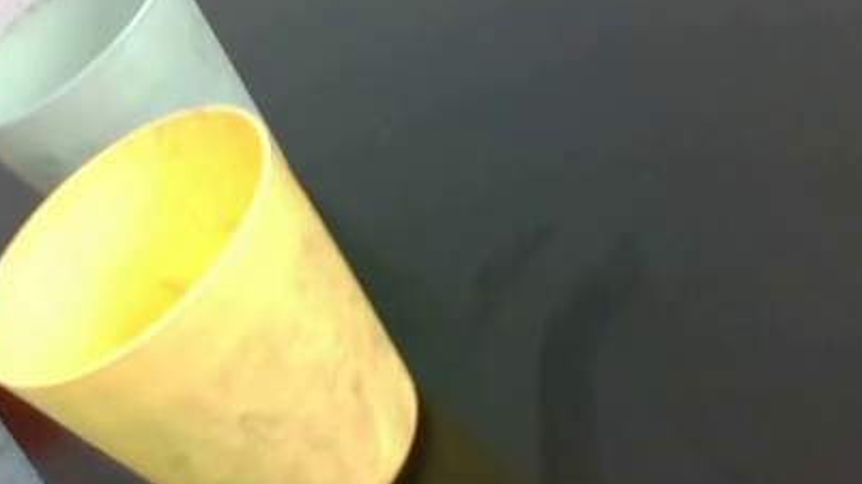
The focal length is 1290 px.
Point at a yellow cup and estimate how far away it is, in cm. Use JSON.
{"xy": [196, 338], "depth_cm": 25.1}
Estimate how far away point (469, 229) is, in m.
0.353
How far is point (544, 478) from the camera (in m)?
0.286
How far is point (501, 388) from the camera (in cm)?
31.0
